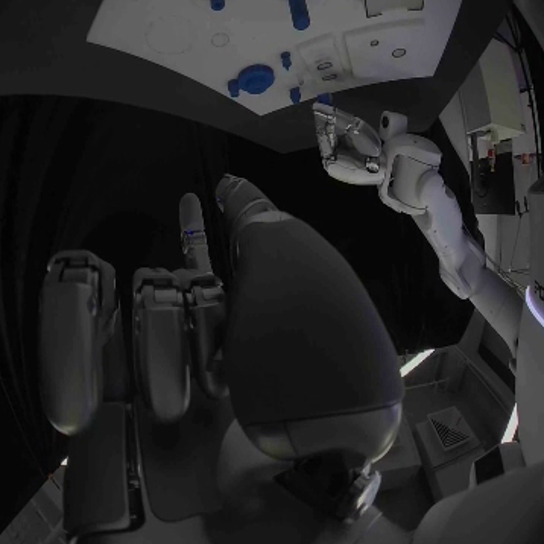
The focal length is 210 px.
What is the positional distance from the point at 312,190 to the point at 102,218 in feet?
3.246

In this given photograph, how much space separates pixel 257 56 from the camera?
22.9cm

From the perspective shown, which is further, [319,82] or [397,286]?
[397,286]

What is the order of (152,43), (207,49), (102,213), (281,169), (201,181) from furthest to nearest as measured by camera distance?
(281,169) > (201,181) > (102,213) > (207,49) > (152,43)

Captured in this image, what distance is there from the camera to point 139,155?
62.5 cm

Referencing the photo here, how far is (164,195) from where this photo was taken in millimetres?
731

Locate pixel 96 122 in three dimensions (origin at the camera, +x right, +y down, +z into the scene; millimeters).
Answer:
(-630, -436, 475)

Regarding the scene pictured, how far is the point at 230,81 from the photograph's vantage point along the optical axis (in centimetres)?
27.4

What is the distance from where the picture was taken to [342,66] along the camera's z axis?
253 millimetres

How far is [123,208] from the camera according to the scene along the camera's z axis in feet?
2.090

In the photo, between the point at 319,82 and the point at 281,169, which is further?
the point at 281,169

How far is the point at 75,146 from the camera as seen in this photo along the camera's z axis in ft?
1.471

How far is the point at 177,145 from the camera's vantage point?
71.0 centimetres

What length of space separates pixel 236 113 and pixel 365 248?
3.062ft

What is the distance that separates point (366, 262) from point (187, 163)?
1.011 m

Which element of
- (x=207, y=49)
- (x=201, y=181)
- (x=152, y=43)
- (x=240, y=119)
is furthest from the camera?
(x=201, y=181)

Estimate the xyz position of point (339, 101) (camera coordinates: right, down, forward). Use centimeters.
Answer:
(16.6, -30.5, 39.1)

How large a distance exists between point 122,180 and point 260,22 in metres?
0.718

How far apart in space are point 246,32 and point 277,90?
0.544 feet

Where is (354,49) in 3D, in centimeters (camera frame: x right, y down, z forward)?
(13.0, -24.5, 21.0)

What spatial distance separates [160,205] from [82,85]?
59.5 cm

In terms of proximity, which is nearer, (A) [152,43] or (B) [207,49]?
(A) [152,43]

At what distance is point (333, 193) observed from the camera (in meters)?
1.055
